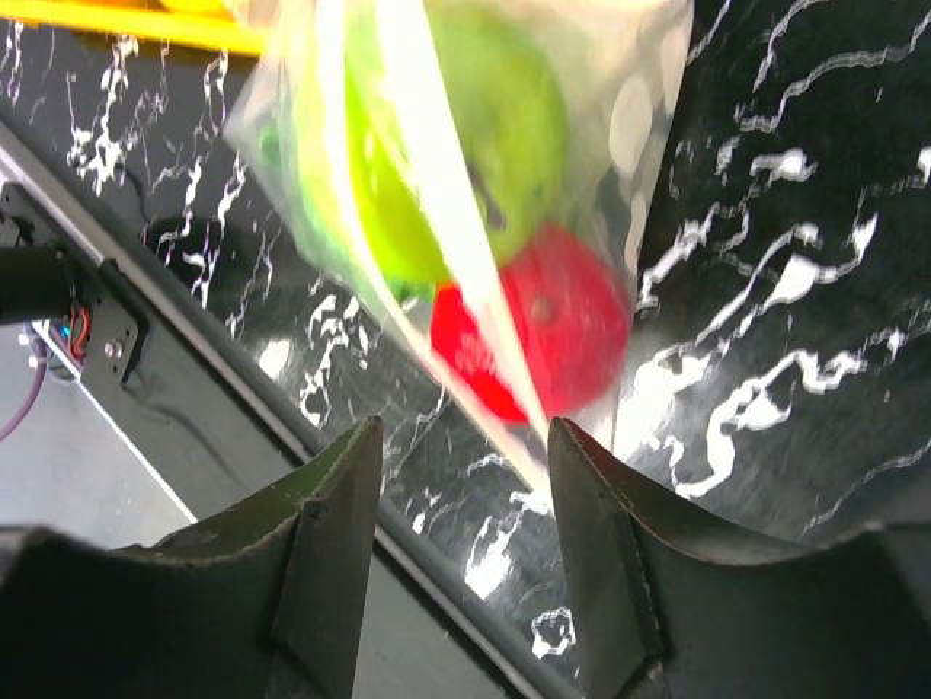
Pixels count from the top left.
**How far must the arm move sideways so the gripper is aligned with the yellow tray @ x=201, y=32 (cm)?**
13.6 left

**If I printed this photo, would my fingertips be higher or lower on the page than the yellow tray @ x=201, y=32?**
lower

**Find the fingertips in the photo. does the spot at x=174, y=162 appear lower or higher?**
higher

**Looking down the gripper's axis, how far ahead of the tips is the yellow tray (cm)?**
23.2

